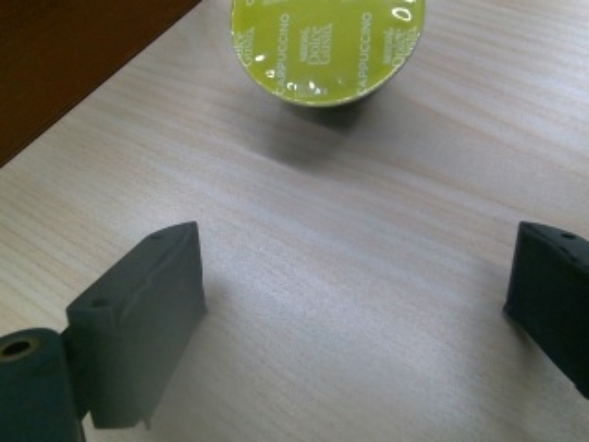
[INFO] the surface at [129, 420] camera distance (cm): 6.6
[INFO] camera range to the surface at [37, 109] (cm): 13.2
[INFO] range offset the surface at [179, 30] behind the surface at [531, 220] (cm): 4.8
